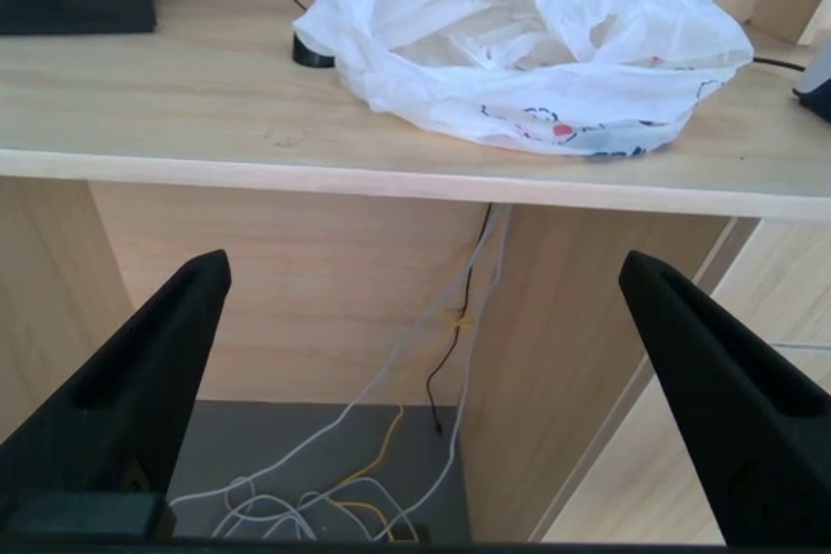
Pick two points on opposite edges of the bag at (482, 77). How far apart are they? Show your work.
Physical span ≈ 28.8 cm
Endpoints: (342, 77), (731, 77)
Span in pixels = 731 − 342 = 389 px
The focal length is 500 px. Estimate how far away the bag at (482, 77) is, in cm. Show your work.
Depth = focal length × physical span ÷ span in pixels = 500 × 28.8 ÷ 389 = 37.0 cm
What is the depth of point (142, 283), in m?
1.005
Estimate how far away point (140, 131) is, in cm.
34.7
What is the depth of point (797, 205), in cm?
35.5
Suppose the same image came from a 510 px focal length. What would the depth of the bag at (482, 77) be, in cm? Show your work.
Depth = focal length × physical span ÷ span in pixels = 510 × 28.8 ÷ 389 = 37.8 cm
